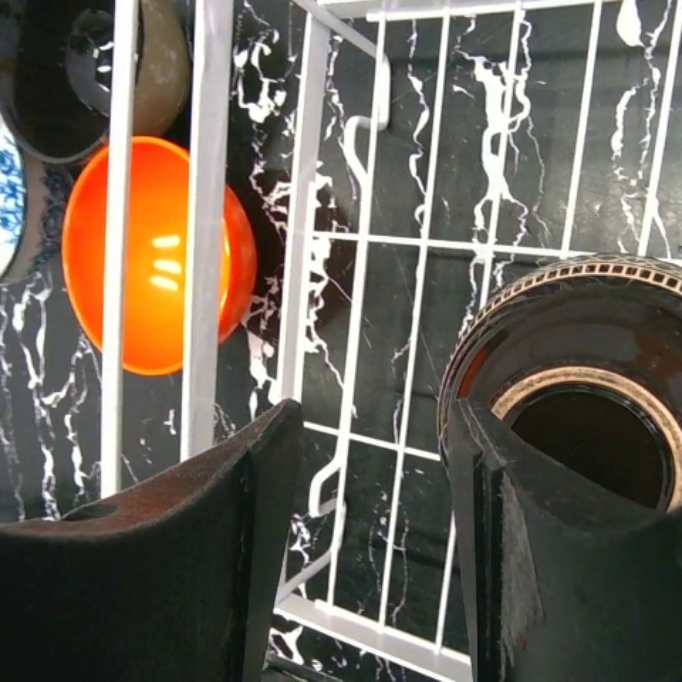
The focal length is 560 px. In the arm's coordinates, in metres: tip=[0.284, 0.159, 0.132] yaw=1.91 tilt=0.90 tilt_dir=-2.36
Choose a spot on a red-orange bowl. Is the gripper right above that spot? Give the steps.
Red-orange bowl: at (159, 171)
Spot straight below the gripper: (502, 362)
Offset right in the image ≈ -0.159 m
Offset up in the image ≈ 0.089 m
Image right, in the arm's axes = (cos(yaw), sin(yaw)) = (cos(1.91), sin(1.91)) = (-0.333, 0.943)
Image up, in the arm's axes = (-sin(yaw), cos(yaw)) = (-0.943, -0.333)
Move = offset right · image right + offset up · image up = -0.159 · (-0.333, 0.943) + 0.089 · (-0.943, -0.333) = (-0.031, -0.180) m
New position = tip + move = (0.284, 0.159) + (-0.031, -0.180) = (0.253, -0.021) m
Length of the move = √((-0.031)² + (-0.180)²) = 0.183 m
Lined up (within 0.02 m)? 0.183 ≥ 0.02, so no
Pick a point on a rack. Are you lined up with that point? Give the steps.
Rack: at (371, 635)
Spot straight below the gripper: (502, 362)
Offset right in the image ≈ -0.041 m
Offset up in the image ≈ -0.117 m
Image right, in the arm's axes = (cos(yaw), sin(yaw)) = (cos(1.91), sin(1.91)) = (-0.333, 0.943)
Image up, in the arm's axes = (-sin(yaw), cos(yaw)) = (-0.943, -0.333)
Move = offset right · image right + offset up · image up = -0.041 · (-0.333, 0.943) + (-0.117) · (-0.943, -0.333) = (0.124, 0.000) m
New position = tip + move = (0.284, 0.159) + (0.124, 0.000) = (0.408, 0.159) m
Length of the move = √(0.124² + 0.000²) = 0.124 m
Lined up (within 0.02 m)? 0.124 ≥ 0.02, so no
